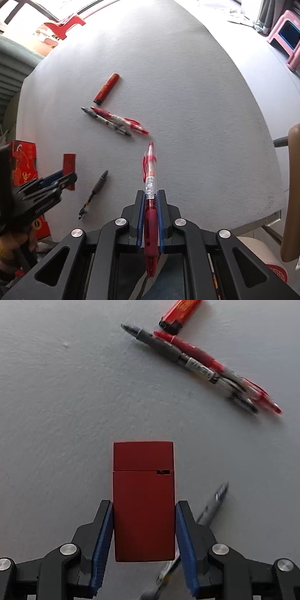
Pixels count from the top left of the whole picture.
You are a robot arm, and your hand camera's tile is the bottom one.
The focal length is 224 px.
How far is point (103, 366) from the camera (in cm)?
15.3
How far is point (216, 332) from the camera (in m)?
0.177
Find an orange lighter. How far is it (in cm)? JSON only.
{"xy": [184, 310], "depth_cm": 16.6}
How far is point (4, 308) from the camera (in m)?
0.142
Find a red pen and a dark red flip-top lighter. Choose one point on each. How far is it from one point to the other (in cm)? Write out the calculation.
Red pen: at (207, 361), depth ≈ 16.3 cm
Dark red flip-top lighter: at (143, 494), depth ≈ 11.5 cm
Difference in the image plane ≈ 10.8 cm
Depth difference = 16.3 - 11.5 = 4.8 cm
Distance = √(difference in the image plane² + depth difference²) = √(10.8² + 4.8²) = 11.8 cm
